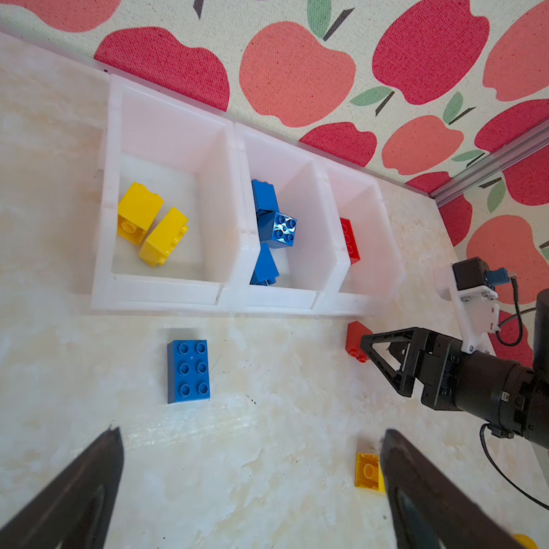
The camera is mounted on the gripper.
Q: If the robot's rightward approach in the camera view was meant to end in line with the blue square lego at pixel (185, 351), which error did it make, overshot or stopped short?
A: Overshot
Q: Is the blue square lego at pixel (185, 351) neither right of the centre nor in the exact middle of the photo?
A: Yes
